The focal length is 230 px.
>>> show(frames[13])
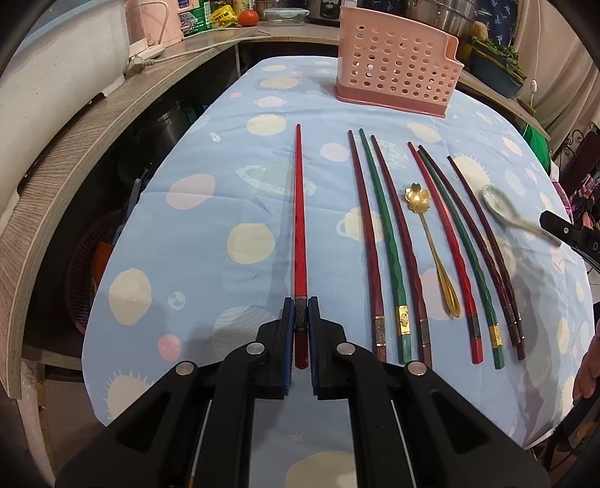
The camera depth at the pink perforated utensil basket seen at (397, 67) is 22.2 centimeters.
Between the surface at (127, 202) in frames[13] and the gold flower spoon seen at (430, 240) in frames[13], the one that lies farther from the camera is the surface at (127, 202) in frames[13].
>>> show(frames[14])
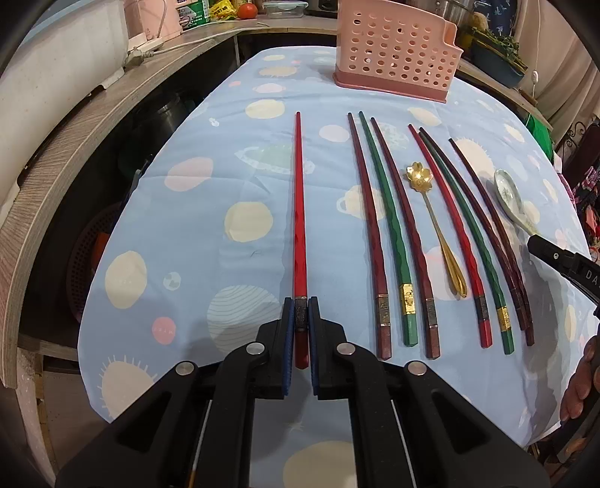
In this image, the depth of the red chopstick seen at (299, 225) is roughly 15.7 centimeters.
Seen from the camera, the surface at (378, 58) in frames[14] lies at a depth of 22.2 centimeters.
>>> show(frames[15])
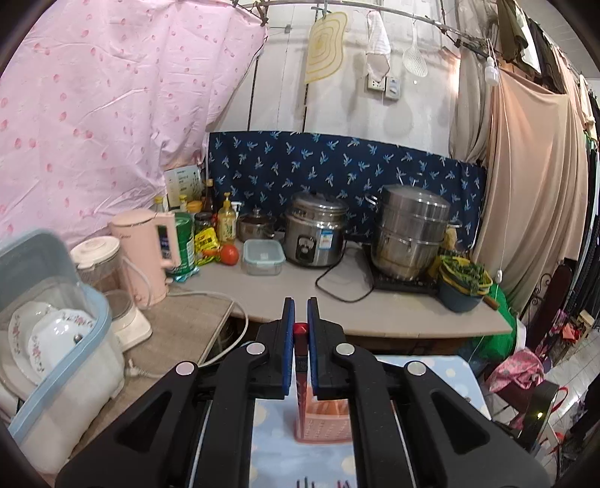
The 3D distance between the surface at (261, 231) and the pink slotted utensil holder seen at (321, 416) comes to 83.7 centimeters.
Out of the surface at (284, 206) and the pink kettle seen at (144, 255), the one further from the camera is the surface at (284, 206).
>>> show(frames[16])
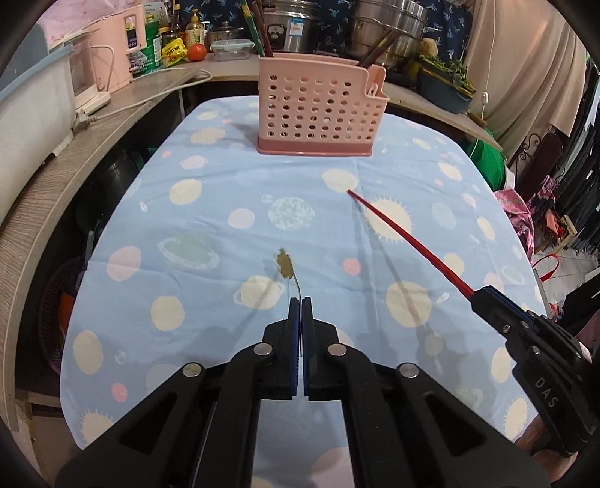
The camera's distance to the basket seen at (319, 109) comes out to 27.0 centimeters.
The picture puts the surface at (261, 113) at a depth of 27.4 centimeters.
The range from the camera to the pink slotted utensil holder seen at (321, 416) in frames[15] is 27.1 centimeters.
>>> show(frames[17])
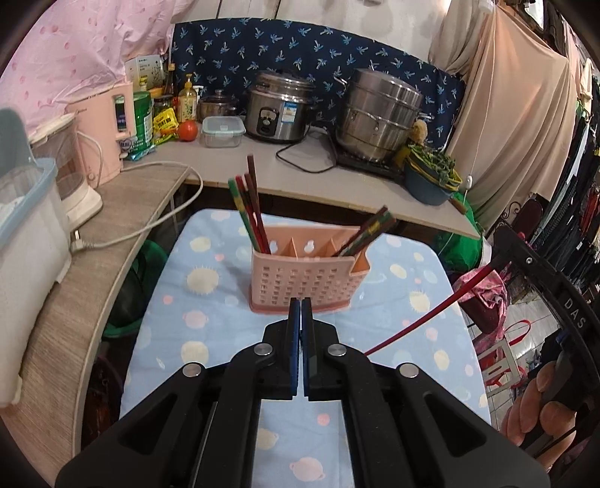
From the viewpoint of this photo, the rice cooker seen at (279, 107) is 69.4 centimeters away.
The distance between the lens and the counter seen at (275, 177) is 63.5 centimeters.
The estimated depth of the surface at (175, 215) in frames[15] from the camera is 70.3 centimeters.
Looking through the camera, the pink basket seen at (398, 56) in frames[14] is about 21.4 centimeters away.
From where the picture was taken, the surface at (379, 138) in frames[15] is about 104.5 centimeters away.
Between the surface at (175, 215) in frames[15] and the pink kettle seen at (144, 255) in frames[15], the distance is 24.6 centimeters.
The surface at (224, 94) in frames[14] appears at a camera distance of 26.0 centimeters.
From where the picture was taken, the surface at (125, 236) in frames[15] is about 44.2 centimeters away.
